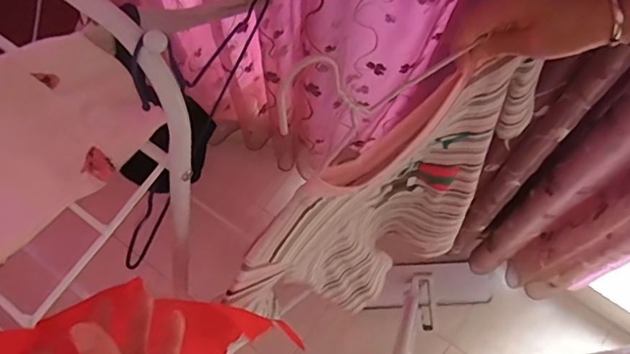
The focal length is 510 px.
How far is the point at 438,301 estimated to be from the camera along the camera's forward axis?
130.8 cm

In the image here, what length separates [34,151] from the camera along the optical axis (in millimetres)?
410

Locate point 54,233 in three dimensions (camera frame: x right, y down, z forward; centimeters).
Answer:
(-19.7, 4.3, 38.8)

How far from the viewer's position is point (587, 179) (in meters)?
0.730

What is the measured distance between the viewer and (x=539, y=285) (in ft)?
3.741

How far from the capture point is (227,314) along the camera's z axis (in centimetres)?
46.1

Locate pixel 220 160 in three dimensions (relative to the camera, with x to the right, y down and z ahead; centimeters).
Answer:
(-24.9, -4.5, 135.2)

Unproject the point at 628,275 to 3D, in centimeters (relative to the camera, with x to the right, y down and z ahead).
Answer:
(72.6, 22.9, 119.0)

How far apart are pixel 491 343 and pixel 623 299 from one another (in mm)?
315

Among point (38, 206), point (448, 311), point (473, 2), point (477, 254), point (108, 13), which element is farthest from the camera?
point (448, 311)

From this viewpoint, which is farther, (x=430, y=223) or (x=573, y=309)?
(x=573, y=309)

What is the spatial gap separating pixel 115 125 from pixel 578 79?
1.662 feet

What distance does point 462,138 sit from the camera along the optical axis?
572 millimetres

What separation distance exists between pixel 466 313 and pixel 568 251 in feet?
1.406

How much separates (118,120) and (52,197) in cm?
7.8

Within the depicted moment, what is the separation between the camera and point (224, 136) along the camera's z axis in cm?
135.8

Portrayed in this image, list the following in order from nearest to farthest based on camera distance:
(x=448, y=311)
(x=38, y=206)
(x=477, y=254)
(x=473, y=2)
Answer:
(x=38, y=206)
(x=473, y=2)
(x=477, y=254)
(x=448, y=311)

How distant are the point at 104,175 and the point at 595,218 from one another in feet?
2.536

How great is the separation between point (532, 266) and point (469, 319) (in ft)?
0.813

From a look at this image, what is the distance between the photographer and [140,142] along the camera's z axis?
1.340 ft

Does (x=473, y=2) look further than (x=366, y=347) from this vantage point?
No

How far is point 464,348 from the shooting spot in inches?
49.72
